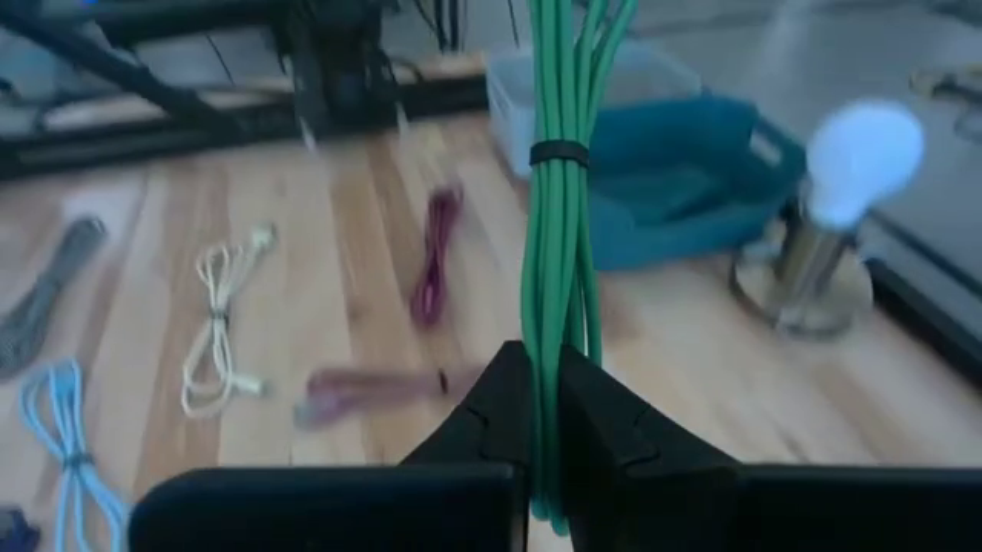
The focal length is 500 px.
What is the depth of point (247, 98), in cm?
62.4
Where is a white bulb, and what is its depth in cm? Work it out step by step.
Position in the image: (867, 140)
Edges: (826, 120), (886, 197)
Apparent span = √((886 - 826)² + (197 - 120)²) = 98 px
Physical span ≈ 5.9 cm
Distance from the camera = focal length · physical span / apparent span = 500 · 5.9 / 98 = 30.1 cm
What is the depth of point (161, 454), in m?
0.305
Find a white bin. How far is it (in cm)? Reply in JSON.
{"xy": [649, 75], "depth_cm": 56.1}
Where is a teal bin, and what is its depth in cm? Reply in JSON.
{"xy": [697, 167], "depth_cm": 50.1}
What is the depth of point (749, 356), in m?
0.355
